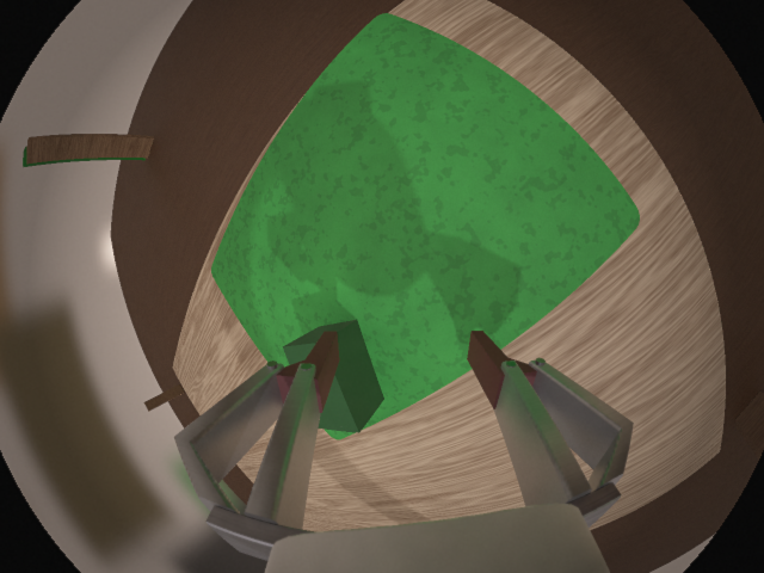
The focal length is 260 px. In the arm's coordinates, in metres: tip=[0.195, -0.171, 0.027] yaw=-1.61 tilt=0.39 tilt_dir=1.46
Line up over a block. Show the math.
Block: pixel (350, 379)
Going straight down, the gripper lands at: (418, 330)
Gap right in the picture ≈ -0.034 m
Gap up in the picture ≈ -0.028 m
Picture right, in the arm's axes = (cos(yaw), sin(yaw)) = (cos(-1.61), sin(-1.61)) = (-0.039, -0.999)
Picture up, in the arm's axes = (-sin(yaw), cos(yaw)) = (0.999, -0.039)
Move = gap right × picture right + gap up × picture up = -0.034 × (-0.039, -0.999) + (-0.028) × (0.999, -0.039) = (-0.027, 0.035) m
Goal = tip + move = (0.195, -0.171) + (-0.027, 0.035) = (0.168, -0.136) m
Length of the move = √((-0.027)² + 0.035²) = 0.044 m
Lined up to begin with (within 0.02 m)? 0.044 ≥ 0.02, so no
